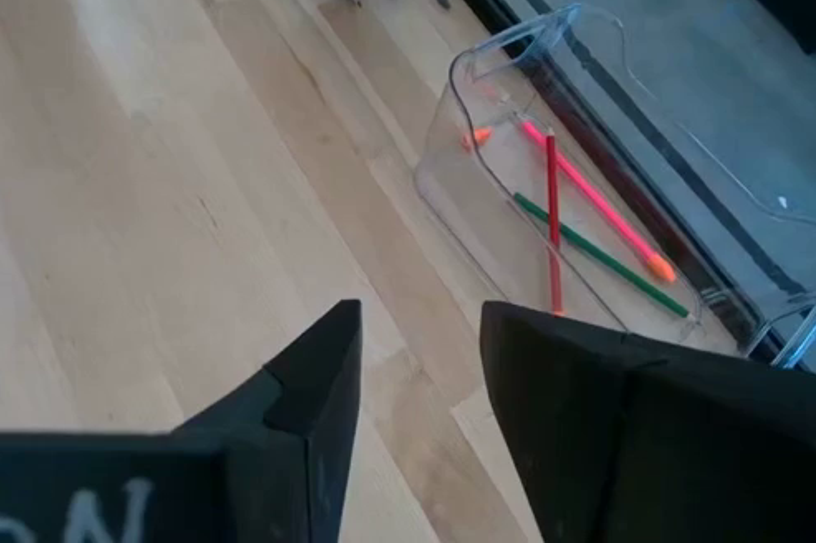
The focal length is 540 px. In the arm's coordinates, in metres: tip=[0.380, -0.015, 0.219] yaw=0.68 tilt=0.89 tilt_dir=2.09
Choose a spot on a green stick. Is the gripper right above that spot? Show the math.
Green stick: pixel (525, 202)
Where the gripper would land: (306, 469)
Gap right in the image ≈ 0.160 m
Gap up in the image ≈ 0.201 m
Image right, in the arm's axes = (cos(yaw), sin(yaw)) = (cos(0.68), sin(0.68)) = (0.778, 0.629)
Image up, in the arm's axes = (-sin(yaw), cos(yaw)) = (-0.629, 0.778)
Move = gap right · image right + gap up · image up = 0.160 · (0.778, 0.629) + 0.201 · (-0.629, 0.778) = (-0.002, 0.257) m
Target = tip + move = (0.380, -0.015) + (-0.002, 0.257) = (0.378, 0.242) m
Length of the move = √((-0.002)² + 0.257²) = 0.257 m
Lined up (within 0.02 m)? 0.257 ≥ 0.02, so no
